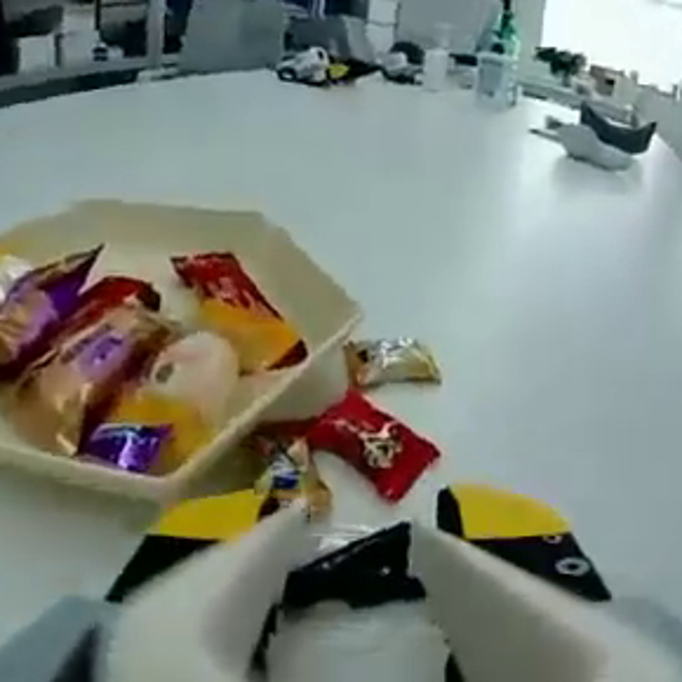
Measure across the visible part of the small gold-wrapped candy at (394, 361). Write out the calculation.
Physical span ≈ 3.8 cm
Opposite edges: (349, 365), (433, 359)
Span in the image = √((433 - 349)² + (365 - 359)²) = 84 px
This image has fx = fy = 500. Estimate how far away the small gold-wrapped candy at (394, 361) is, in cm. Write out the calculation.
Depth = focal length · physical span / span in the image = 500 · 3.8 / 84 = 22.6 cm
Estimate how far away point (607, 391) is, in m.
0.224
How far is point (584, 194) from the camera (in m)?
0.550
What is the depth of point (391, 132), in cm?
69.8
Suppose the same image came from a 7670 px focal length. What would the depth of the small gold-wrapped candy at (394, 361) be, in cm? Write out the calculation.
Depth = focal length · physical span / span in the image = 7670 · 3.8 / 84 = 347.0 cm
